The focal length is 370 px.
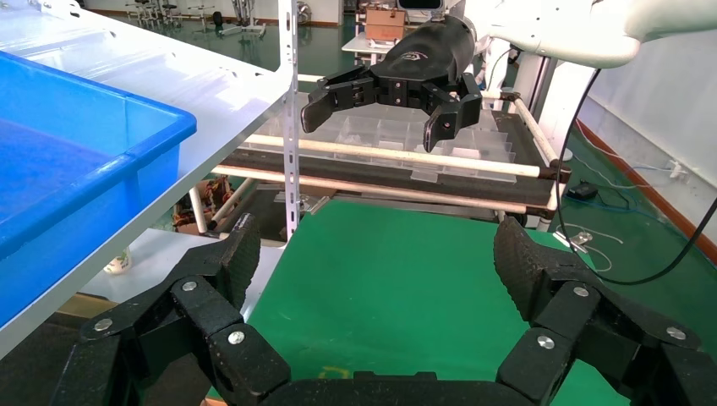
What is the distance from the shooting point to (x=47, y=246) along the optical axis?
22.6 cm

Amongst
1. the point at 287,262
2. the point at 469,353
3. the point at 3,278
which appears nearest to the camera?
the point at 3,278

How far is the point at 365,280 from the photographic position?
0.622 m

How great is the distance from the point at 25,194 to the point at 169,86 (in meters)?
0.261

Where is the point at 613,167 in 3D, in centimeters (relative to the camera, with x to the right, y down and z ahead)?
(183.5, -29.3, 263.5)

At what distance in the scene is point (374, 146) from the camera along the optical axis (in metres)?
1.019

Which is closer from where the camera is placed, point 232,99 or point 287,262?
point 232,99

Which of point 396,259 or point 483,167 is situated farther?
point 483,167

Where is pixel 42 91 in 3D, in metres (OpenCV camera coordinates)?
(-0.304, -0.111, 0.350)

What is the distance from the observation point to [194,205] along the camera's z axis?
1.102m

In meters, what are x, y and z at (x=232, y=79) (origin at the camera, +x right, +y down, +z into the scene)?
(-0.199, -0.199, 0.572)

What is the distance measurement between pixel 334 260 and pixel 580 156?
277.4 centimetres

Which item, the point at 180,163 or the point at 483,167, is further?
the point at 483,167

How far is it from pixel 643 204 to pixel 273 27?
18.214ft

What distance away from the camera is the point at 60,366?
544mm

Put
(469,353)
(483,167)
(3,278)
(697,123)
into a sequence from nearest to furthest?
(3,278), (469,353), (483,167), (697,123)

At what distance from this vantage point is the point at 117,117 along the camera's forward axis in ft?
1.125

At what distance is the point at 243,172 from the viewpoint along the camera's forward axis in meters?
1.007

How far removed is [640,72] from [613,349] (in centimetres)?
318.7

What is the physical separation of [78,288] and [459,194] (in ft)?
2.714

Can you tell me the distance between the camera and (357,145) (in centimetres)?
103.2

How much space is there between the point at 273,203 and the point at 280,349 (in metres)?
1.056

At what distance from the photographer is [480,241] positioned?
726mm
